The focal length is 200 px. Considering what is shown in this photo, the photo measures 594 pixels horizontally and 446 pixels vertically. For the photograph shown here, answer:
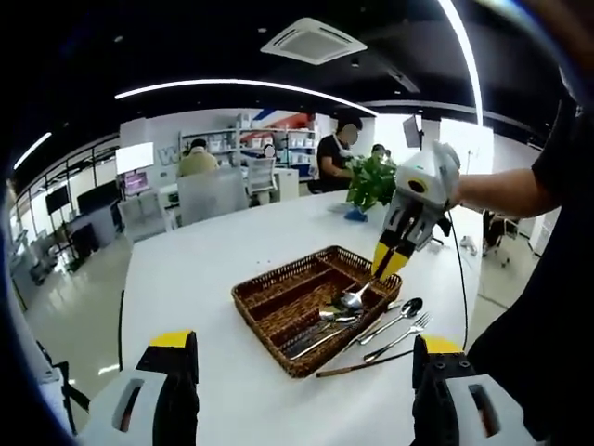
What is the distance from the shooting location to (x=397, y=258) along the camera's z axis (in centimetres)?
24.9

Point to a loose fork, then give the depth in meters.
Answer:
(410, 330), 0.364 meters

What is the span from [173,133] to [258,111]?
85.48 inches

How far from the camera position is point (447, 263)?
0.602 m

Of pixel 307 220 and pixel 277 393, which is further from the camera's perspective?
pixel 307 220

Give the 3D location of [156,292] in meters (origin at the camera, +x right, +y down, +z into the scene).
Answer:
(-0.457, 0.151, 0.446)

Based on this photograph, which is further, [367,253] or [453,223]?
[453,223]

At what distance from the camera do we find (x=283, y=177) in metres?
2.948

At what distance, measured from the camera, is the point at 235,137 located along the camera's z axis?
387.2cm

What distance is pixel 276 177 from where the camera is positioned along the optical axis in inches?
116.63

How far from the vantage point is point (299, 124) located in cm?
476.4

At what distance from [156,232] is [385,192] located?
183.3 centimetres

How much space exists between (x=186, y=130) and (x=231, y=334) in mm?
4717

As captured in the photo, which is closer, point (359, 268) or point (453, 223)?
point (359, 268)

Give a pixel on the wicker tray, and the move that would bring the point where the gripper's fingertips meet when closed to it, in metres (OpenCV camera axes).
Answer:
(278, 316), offset (-0.063, 0.115, 0.287)

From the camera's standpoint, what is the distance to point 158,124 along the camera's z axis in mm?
2796

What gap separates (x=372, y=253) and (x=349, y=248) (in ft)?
0.284

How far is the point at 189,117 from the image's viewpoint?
124.81 inches

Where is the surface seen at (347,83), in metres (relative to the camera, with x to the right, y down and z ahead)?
(0.883, -3.577, 3.293)
